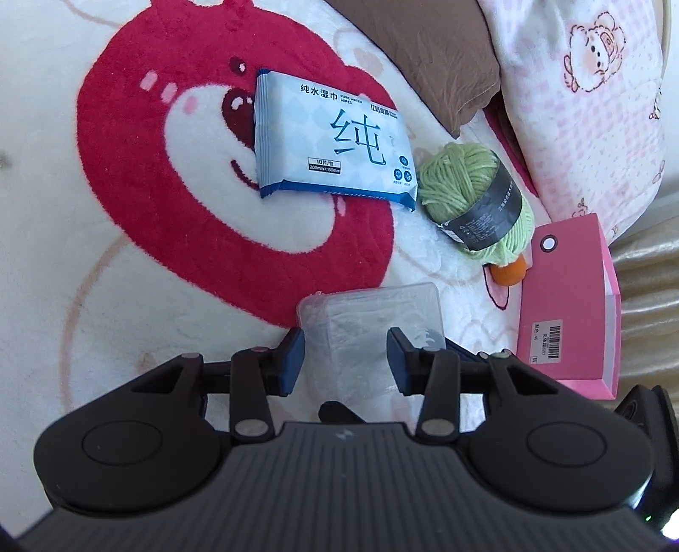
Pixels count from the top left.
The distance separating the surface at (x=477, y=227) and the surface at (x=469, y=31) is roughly 8.0 inches.
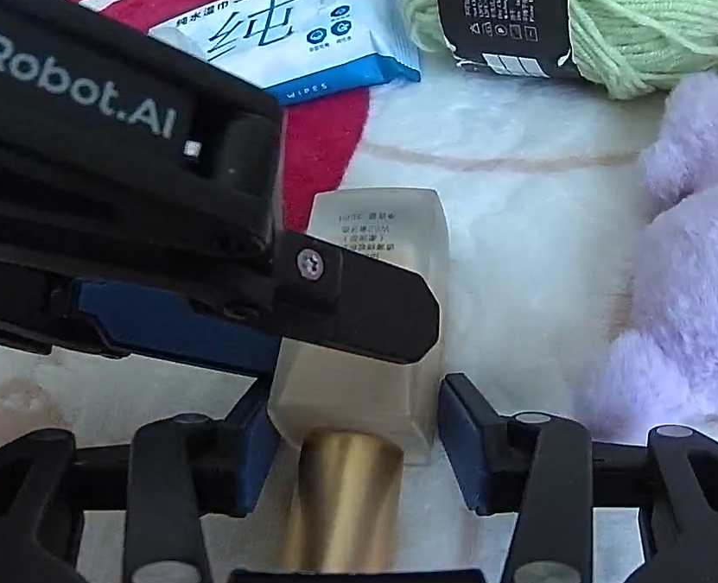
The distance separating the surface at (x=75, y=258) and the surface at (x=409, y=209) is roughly 3.3 inches.
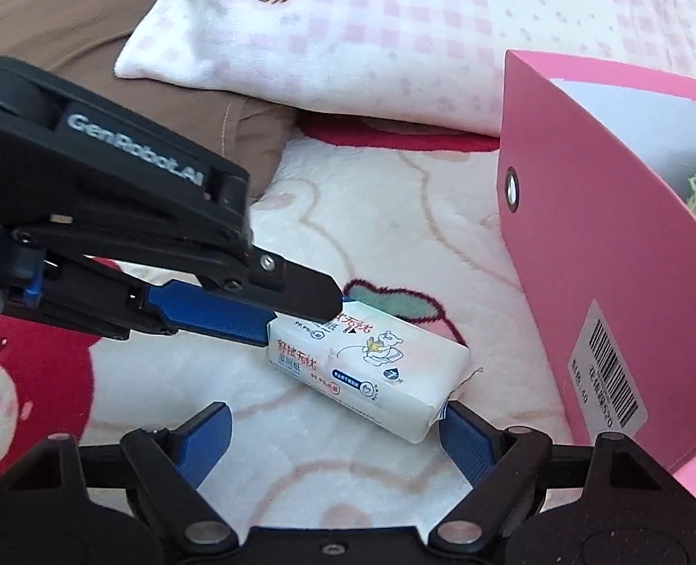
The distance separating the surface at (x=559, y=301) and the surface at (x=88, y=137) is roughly 6.9 inches.
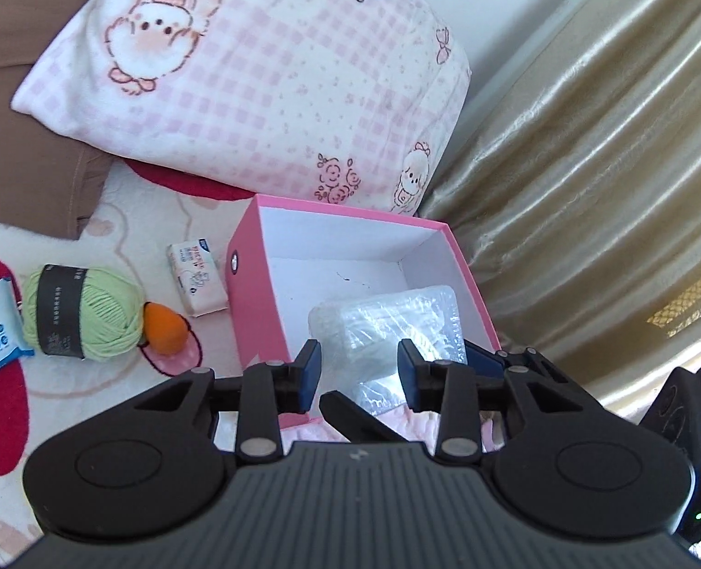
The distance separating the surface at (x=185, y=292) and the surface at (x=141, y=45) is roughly 9.8 inches.
